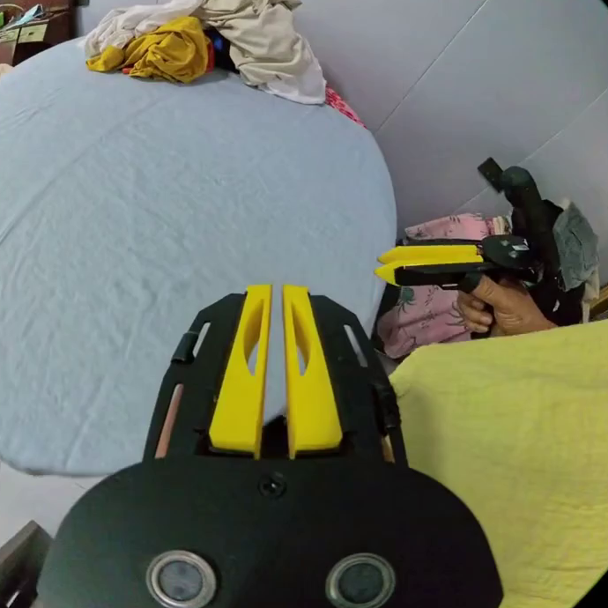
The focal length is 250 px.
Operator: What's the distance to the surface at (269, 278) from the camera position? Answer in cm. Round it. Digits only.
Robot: 47
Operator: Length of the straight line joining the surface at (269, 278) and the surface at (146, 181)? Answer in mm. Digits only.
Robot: 342
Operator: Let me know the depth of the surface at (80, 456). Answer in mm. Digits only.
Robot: 236
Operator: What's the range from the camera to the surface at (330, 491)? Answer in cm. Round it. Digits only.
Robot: 5
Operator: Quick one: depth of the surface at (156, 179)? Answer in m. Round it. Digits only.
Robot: 0.43
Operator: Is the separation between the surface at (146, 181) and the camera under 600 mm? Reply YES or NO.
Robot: YES.
